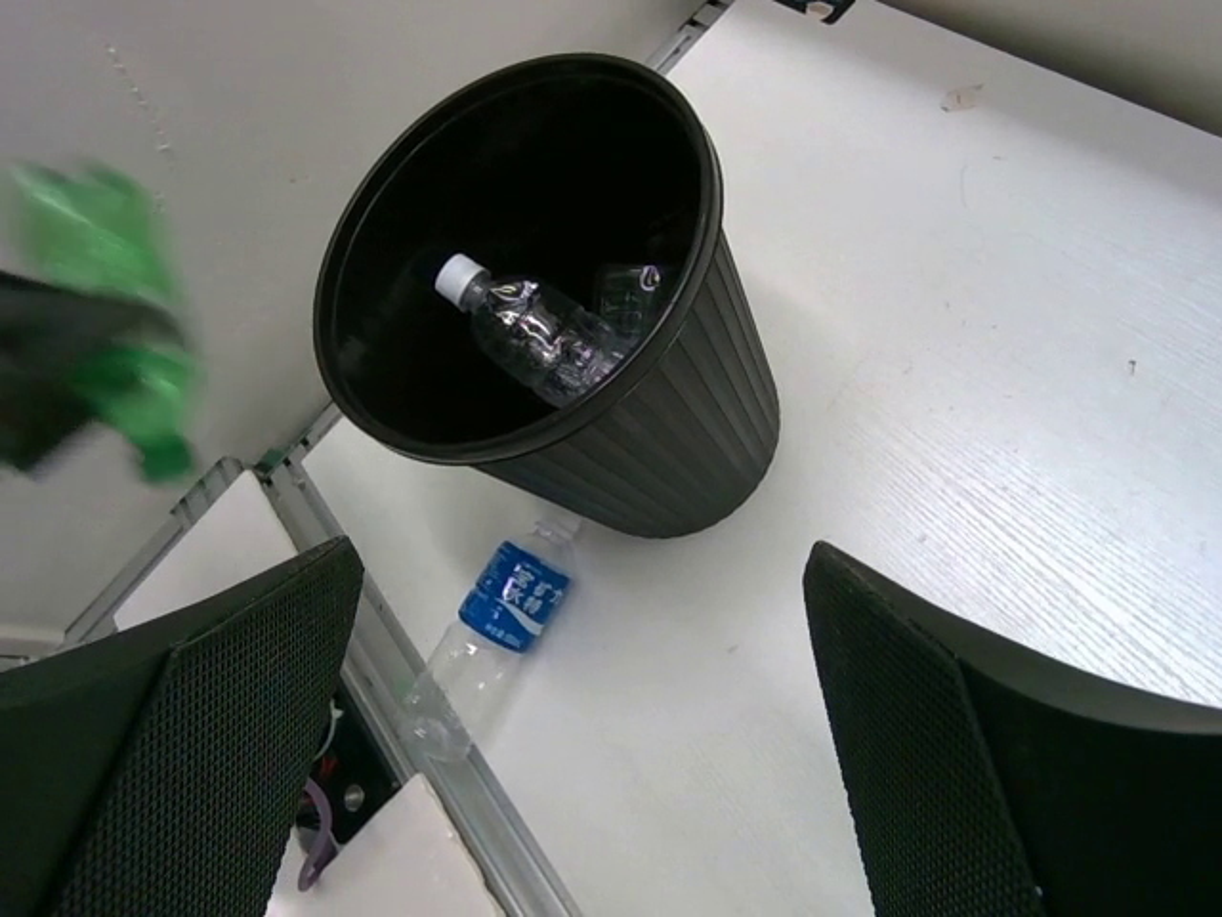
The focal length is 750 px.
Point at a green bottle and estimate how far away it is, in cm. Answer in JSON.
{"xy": [90, 230], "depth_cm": 35.1}
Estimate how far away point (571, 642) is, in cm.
58.8
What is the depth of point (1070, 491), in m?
0.483
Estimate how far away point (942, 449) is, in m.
0.524
